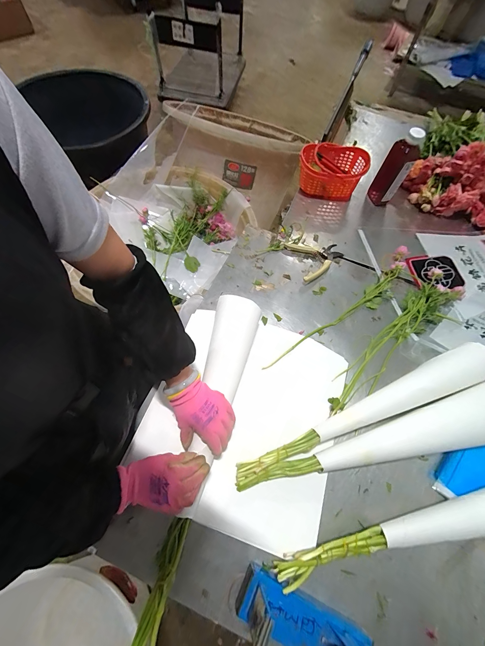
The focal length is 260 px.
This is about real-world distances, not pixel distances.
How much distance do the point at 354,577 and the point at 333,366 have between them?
0.367m

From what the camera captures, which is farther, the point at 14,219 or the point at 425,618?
the point at 425,618

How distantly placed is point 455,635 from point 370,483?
23.5cm

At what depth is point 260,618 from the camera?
35.5 cm

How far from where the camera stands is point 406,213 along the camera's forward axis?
804mm

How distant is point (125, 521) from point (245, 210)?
1.082 m

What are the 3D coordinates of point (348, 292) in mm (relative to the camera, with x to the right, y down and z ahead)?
(273, -79, 667)

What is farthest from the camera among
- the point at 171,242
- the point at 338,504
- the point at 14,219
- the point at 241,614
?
the point at 171,242

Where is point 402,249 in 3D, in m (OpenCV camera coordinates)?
(0.434, -0.199, 0.705)

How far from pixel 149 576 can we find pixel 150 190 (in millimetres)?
1326

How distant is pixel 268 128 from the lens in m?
1.610

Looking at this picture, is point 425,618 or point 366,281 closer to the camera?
point 425,618

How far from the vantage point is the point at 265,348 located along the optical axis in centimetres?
60.9

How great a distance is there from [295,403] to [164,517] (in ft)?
1.056

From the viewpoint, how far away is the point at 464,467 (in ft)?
1.645

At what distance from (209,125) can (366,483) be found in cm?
129.2

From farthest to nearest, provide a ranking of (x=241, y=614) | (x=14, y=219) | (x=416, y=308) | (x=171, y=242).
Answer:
1. (x=171, y=242)
2. (x=416, y=308)
3. (x=241, y=614)
4. (x=14, y=219)

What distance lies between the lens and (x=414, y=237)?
0.766m

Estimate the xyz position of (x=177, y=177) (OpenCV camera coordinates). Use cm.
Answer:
(-30.4, -68.0, 120.8)

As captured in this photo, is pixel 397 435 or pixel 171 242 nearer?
pixel 397 435

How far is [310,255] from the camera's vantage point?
721 millimetres

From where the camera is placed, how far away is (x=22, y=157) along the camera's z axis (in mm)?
201

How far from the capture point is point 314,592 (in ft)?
1.419
